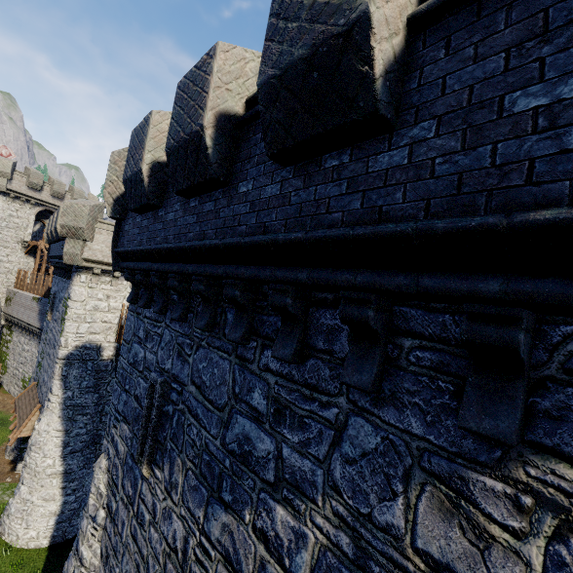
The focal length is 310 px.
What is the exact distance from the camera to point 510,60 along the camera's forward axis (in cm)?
195

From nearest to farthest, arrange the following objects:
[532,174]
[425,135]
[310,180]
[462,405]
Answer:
[532,174]
[462,405]
[425,135]
[310,180]

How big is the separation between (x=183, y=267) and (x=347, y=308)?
3.39 metres

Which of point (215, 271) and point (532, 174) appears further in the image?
point (215, 271)

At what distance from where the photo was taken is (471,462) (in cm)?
220

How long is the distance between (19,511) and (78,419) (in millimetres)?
4711

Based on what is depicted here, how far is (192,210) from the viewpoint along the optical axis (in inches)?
202

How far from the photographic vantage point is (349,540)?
2.77 m

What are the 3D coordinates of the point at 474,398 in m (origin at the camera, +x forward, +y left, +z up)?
(2.11, -1.26, -0.75)

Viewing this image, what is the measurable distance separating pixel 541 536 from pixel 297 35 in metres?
4.06

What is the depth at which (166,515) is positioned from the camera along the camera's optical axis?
17.1 ft

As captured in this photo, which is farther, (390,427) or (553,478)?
(390,427)

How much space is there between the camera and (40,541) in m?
15.2

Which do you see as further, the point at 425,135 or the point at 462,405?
the point at 425,135

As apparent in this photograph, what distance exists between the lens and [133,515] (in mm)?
6188

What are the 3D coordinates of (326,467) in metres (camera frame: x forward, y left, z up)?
(3.05, -0.39, -1.76)

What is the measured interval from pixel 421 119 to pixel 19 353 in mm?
40577

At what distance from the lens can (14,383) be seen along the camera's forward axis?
3052cm

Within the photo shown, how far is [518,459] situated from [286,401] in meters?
2.16

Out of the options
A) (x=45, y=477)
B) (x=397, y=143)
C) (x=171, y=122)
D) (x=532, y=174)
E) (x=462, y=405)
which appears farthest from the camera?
(x=45, y=477)

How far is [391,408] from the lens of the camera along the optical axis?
2.67 m

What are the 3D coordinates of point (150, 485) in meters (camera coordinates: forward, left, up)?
(5.81, 2.55, -3.73)

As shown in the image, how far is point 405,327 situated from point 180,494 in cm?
463
